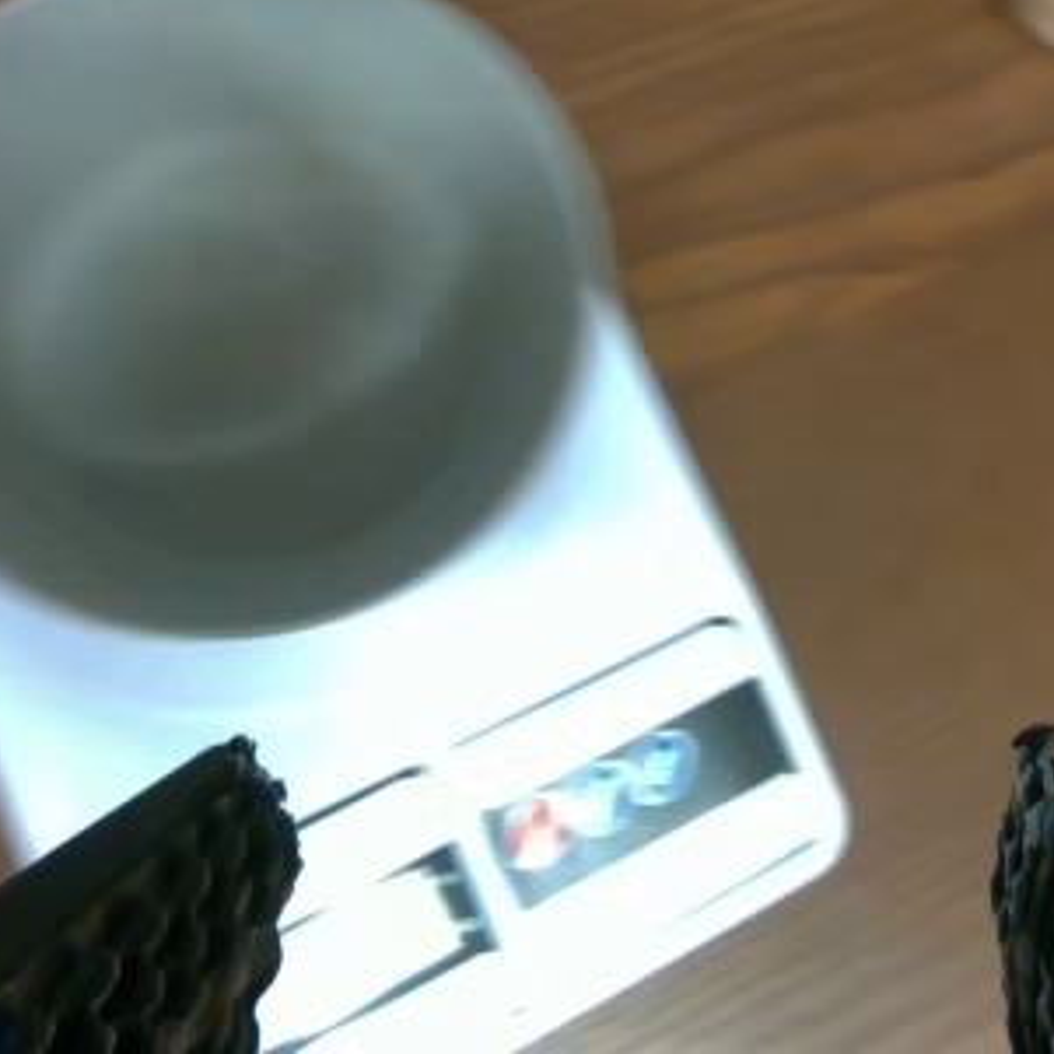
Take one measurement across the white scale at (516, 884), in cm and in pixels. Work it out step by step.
Actual size ~ 15.4 cm
Edge pixels: (8, 841), (735, 556)
Size in the image = sqrt((735 - 8)**2 + (841 - 556)**2) = 781 px
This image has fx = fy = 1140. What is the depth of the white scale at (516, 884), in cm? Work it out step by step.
Distance from the camera = focal length * actual size / size in the image = 1140 * 15.4 / 781 = 22.5 cm
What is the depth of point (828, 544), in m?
0.284
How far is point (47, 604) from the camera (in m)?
0.167
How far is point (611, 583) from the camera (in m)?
0.247
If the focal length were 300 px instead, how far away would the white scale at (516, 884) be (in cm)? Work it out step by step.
Distance from the camera = focal length * actual size / size in the image = 300 * 15.4 / 781 = 5.9 cm
